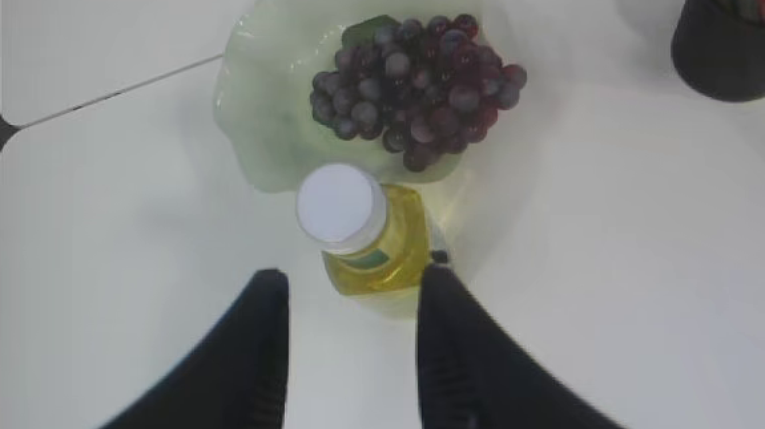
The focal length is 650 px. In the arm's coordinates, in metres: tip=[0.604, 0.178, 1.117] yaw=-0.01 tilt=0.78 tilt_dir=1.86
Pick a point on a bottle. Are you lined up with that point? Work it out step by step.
Bottle: at (375, 235)
Going straight down, the gripper lands at: (499, 383)
Gap right in the picture ≈ -0.039 m
Gap up in the picture ≈ 0.061 m
Picture right, in the arm's axes = (cos(yaw), sin(yaw)) = (cos(-0.01), sin(-0.01)) = (1.000, -0.010)
Picture up, in the arm's axes = (-sin(yaw), cos(yaw)) = (0.010, 1.000)
Move = gap right * picture right + gap up * picture up = -0.039 * (1.000, -0.010) + 0.061 * (0.010, 1.000) = (-0.038, 0.061) m
Goal = tip + move = (0.604, 0.178) + (-0.038, 0.061) = (0.566, 0.239) m
Distance to move = sqrt((-0.038)^2 + 0.061^2) = 0.072 m
Lined up (within 0.02 m)? 0.072 >= 0.02, so no
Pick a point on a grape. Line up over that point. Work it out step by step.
Grape: at (464, 100)
Going straight down, the gripper lands at: (499, 383)
Gap right in the picture ≈ -0.001 m
Gap up in the picture ≈ 0.164 m
Picture right, in the arm's axes = (cos(yaw), sin(yaw)) = (cos(-0.01), sin(-0.01)) = (1.000, -0.010)
Picture up, in the arm's axes = (-sin(yaw), cos(yaw)) = (0.010, 1.000)
Move = gap right * picture right + gap up * picture up = -0.001 * (1.000, -0.010) + 0.164 * (0.010, 1.000) = (0.001, 0.164) m
Goal = tip + move = (0.604, 0.178) + (0.001, 0.164) = (0.605, 0.342) m
Distance to move = sqrt(0.001^2 + 0.164^2) = 0.164 m
Lined up before the move (within 0.02 m)? 0.164 >= 0.02, so no
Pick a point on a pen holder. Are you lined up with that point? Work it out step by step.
Pen holder: at (716, 49)
Going straight down, the gripper lands at: (499, 383)
Gap right in the picture ≈ 0.153 m
Gap up in the picture ≈ 0.197 m
Picture right, in the arm's axes = (cos(yaw), sin(yaw)) = (cos(-0.01), sin(-0.01)) = (1.000, -0.010)
Picture up, in the arm's axes = (-sin(yaw), cos(yaw)) = (0.010, 1.000)
Move = gap right * picture right + gap up * picture up = 0.153 * (1.000, -0.010) + 0.197 * (0.010, 1.000) = (0.155, 0.195) m
Goal = tip + move = (0.604, 0.178) + (0.155, 0.195) = (0.759, 0.373) m
Distance to move = sqrt(0.155^2 + 0.195^2) = 0.249 m
Lined up (within 0.02 m)? 0.249 >= 0.02, so no
